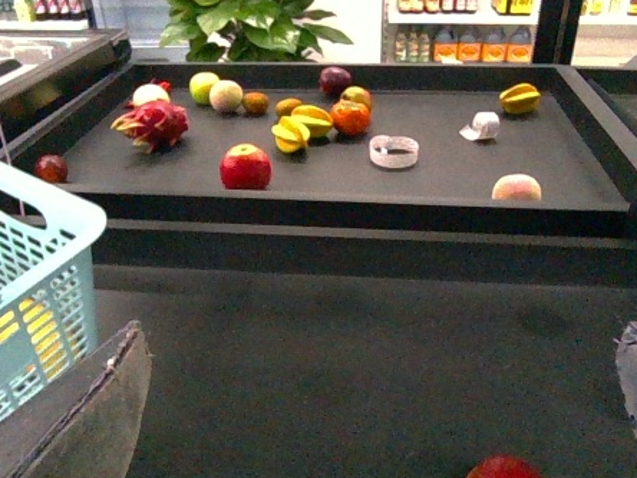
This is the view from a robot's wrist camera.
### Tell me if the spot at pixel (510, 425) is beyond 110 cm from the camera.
no

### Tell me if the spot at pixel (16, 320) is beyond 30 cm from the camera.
yes

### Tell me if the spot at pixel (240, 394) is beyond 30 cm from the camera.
yes

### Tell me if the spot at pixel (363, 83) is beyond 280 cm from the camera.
no

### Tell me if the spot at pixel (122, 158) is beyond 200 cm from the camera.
no

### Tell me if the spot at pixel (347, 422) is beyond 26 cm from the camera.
yes

